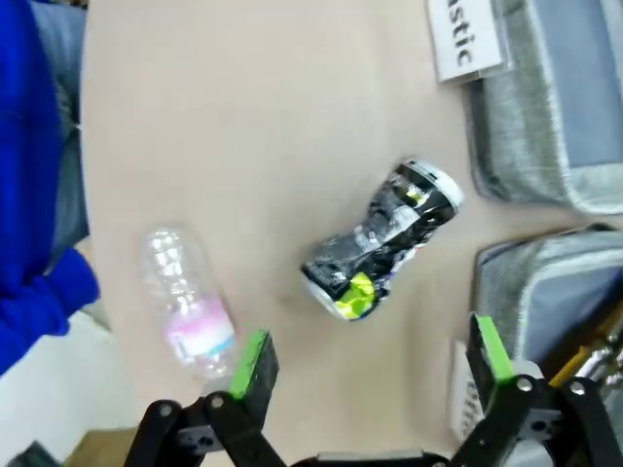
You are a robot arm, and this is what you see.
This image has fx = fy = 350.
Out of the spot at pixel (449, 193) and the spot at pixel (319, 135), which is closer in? It looks like the spot at pixel (449, 193) is nearer.
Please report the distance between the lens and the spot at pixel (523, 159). Estimated at 19.9 cm.
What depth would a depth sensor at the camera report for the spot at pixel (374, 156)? Close to 27.8 cm.
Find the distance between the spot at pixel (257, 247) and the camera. It's 29.6 cm away.
